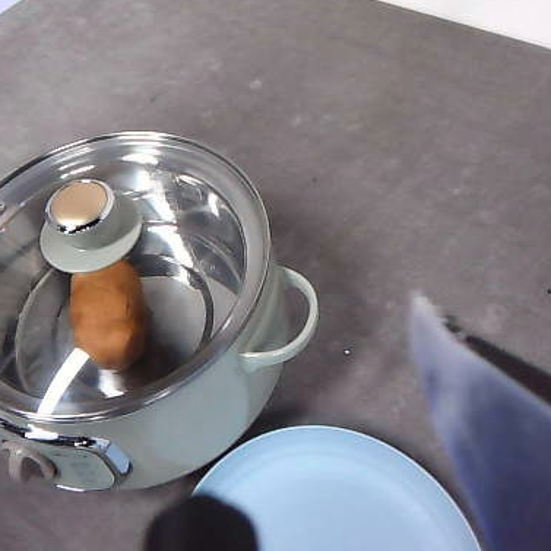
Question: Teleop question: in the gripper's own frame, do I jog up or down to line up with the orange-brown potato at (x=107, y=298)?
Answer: Move down.

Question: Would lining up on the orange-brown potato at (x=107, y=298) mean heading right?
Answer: No

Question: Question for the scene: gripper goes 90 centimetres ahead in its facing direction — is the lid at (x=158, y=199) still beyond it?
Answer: No

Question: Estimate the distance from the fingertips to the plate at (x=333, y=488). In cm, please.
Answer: It's 38.0 centimetres.

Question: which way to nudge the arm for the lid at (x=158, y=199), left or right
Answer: From what I can see, left.

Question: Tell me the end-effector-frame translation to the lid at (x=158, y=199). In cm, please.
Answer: You'd move 2.6 centimetres to the left, 12.2 centimetres down and 38.3 centimetres forward.

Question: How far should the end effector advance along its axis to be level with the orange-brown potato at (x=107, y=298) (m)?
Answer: 0.298 metres along the approach axis.

